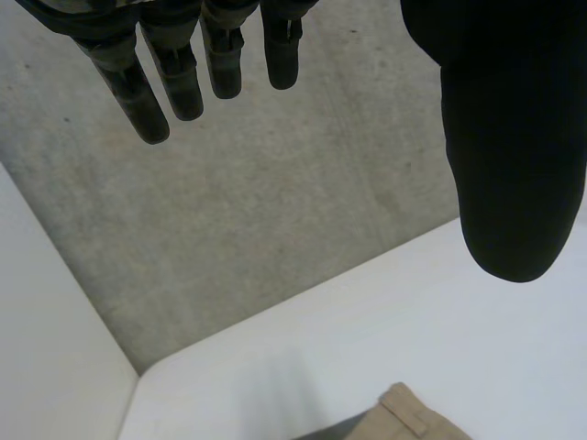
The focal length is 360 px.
> Checking: how far is the shorts at <412, 418> from my camera right now (cm)? A rough figure will do.
approximately 38 cm
> Give the depth of the spot at <444, 261> relative to the camera. [cm] A rough figure will do.
approximately 64 cm
> i need the depth for the spot at <72, 67>
[cm] A rough figure will do.
approximately 58 cm
> Give an estimate of the distance between the spot at <5, 269> and the spot at <168, 389>. [cm] A rough figure will do.
approximately 31 cm
> The spot at <290, 412> is how far from the camera (cm)? A rough figure will do.
approximately 45 cm
> Give me the range from the camera to the spot at <474, 316>. [cm] A rough figure will do.
approximately 49 cm
> Depth to the spot at <5, 269>, please. [cm] A rough figure will do.
approximately 51 cm
> Less than 20 cm between the lens and the spot at <168, 389>?
nope
